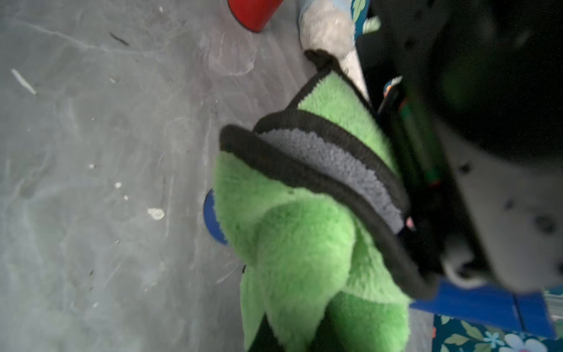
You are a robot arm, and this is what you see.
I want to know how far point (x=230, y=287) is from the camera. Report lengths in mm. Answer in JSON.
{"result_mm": 206}
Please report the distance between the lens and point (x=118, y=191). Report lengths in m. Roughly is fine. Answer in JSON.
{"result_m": 0.16}
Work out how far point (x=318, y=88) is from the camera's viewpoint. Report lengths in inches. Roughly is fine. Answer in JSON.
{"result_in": 3}
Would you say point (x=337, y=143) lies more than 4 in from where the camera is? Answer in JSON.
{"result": false}
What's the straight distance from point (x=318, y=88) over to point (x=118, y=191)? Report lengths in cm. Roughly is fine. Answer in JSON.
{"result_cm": 18}
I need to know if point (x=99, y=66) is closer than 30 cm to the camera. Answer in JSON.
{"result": true}
